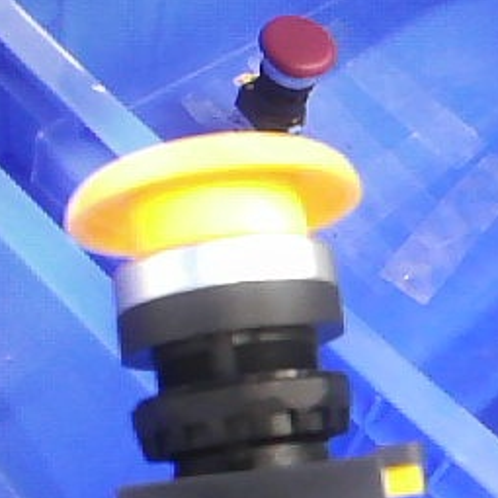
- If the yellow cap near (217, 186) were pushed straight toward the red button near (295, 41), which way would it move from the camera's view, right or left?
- Right.
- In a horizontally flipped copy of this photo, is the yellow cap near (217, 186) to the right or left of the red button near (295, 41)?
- Right.
